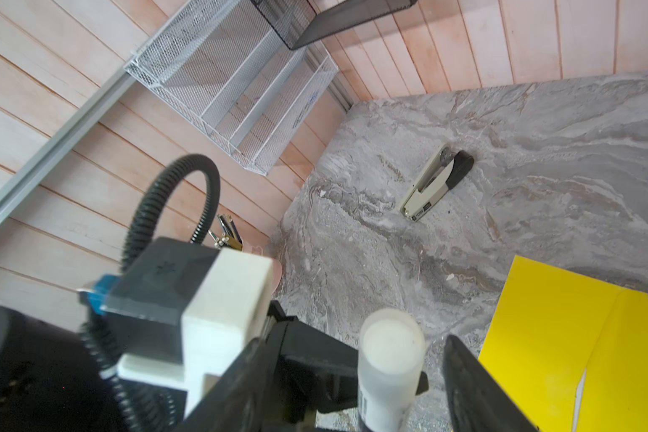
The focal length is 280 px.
Suppose someone nudged the stapler farther from the gripper. In the camera's view, would it shift right or left?
Answer: Right.
If an object at the centre and the stapler were listed from left to right, would the stapler be listed before or after the centre object?
Answer: After.
